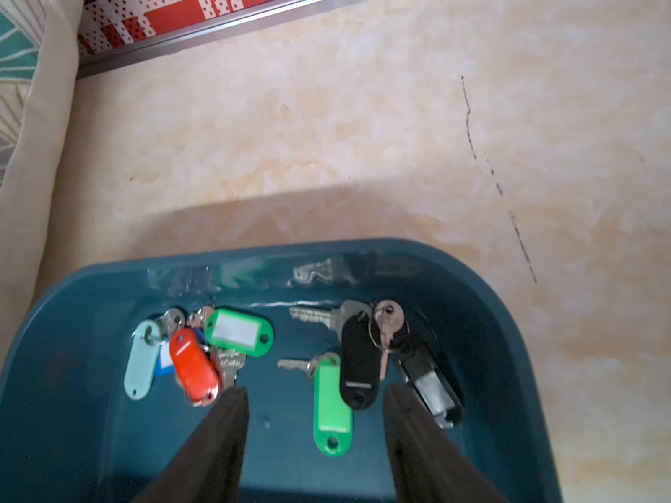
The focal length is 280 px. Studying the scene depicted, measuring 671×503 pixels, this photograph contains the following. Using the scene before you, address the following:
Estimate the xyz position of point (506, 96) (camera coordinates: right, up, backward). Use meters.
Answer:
(0.119, 0.102, -0.208)

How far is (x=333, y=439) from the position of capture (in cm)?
16.4

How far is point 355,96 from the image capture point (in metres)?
0.227

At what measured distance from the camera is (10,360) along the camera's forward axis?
0.438ft

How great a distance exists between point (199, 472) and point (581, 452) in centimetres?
18.2

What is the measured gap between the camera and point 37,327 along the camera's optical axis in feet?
0.468

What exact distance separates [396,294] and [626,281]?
123mm

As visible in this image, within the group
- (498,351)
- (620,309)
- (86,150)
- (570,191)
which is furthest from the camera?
(86,150)

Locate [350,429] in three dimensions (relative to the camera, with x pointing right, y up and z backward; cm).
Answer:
(0.8, -9.4, -16.1)

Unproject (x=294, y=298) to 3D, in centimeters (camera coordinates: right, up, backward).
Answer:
(-2.8, -2.9, -18.7)

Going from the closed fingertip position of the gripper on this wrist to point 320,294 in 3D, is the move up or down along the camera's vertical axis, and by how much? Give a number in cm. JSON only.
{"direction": "up", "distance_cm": 2.4}

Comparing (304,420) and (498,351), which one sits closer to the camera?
(498,351)

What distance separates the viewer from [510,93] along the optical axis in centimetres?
20.9

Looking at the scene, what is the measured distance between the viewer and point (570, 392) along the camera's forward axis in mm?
159

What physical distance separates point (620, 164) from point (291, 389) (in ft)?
0.780

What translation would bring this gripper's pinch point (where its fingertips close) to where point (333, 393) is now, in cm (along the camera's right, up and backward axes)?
(0.6, -2.8, -7.0)

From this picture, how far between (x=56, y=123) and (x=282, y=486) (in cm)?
30.0

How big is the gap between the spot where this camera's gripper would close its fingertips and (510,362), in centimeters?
7.4

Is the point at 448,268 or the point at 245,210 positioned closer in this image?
the point at 448,268

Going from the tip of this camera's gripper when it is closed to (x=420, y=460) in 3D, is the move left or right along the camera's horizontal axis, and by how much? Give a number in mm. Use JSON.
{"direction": "right", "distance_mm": 29}

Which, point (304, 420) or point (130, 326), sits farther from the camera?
point (130, 326)

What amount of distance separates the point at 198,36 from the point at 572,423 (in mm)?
426

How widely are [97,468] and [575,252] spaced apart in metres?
0.316

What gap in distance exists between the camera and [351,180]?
20.8cm

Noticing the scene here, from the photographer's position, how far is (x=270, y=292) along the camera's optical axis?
188 millimetres

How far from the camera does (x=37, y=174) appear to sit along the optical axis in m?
0.188

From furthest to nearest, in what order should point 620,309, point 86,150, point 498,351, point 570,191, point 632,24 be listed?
point 86,150
point 632,24
point 570,191
point 620,309
point 498,351
